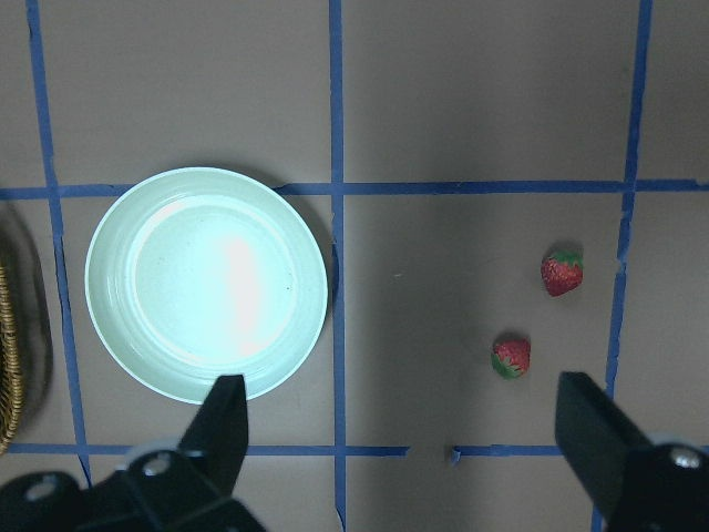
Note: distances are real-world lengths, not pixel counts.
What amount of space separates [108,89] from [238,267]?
0.175 metres

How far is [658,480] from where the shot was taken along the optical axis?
0.304ft

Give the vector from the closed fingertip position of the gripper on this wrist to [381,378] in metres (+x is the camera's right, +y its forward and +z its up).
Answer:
(0.005, 0.296, -0.062)

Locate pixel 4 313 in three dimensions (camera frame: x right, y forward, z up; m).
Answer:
(-0.286, 0.411, -0.040)

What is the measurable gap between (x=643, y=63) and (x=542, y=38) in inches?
3.21

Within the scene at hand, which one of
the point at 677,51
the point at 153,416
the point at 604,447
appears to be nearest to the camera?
the point at 604,447

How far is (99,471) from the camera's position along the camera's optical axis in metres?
0.479

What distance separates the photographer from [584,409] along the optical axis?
0.414 feet

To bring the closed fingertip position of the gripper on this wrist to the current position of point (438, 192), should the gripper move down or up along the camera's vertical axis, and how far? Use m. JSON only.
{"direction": "up", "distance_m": 0.097}

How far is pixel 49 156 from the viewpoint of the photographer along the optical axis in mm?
423

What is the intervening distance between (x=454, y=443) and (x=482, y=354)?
8.8cm

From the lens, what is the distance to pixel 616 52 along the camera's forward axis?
39.9cm

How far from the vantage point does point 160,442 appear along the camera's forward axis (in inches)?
18.59

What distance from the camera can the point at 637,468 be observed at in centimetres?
10.4

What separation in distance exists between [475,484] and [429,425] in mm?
74

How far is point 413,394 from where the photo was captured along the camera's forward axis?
458 millimetres

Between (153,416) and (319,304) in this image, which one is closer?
(319,304)

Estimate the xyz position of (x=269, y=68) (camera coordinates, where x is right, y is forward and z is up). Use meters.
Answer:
(-0.073, 0.406, 0.153)

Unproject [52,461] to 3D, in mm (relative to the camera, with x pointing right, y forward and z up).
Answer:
(-288, 478, -183)

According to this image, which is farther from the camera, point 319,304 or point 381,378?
point 381,378

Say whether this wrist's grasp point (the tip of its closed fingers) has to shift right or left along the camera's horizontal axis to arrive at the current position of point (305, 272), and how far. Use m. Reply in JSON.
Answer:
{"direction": "left", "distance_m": 0.059}

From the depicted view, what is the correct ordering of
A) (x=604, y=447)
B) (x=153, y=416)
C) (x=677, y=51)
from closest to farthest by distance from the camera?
1. (x=604, y=447)
2. (x=677, y=51)
3. (x=153, y=416)

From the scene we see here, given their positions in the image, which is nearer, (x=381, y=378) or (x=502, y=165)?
(x=502, y=165)

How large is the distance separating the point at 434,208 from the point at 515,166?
73 mm

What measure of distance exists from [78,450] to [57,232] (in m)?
0.203

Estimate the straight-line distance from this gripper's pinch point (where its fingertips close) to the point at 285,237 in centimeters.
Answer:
27.9

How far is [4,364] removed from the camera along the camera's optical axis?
0.429 metres
